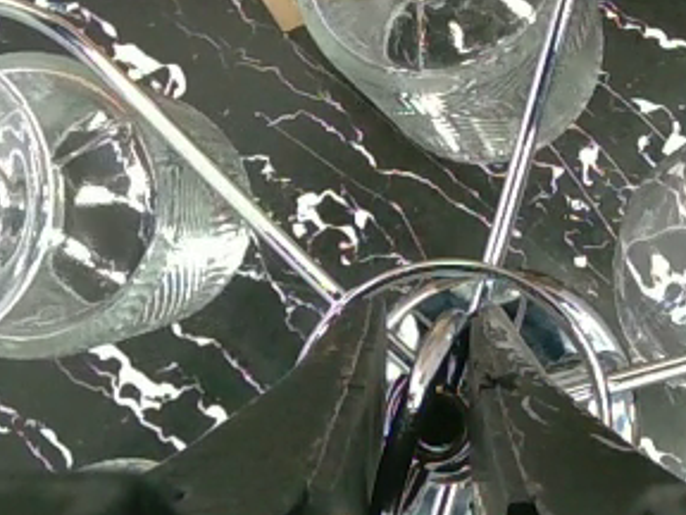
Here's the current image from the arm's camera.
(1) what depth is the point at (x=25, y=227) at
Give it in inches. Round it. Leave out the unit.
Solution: 7
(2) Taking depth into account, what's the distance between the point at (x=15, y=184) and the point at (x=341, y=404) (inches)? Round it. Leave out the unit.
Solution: 4
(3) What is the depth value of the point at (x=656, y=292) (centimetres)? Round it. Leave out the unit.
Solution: 46
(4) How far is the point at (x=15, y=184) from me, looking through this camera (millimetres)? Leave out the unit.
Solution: 171
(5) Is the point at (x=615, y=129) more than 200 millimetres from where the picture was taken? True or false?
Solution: true
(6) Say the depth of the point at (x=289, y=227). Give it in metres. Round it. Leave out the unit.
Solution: 0.51
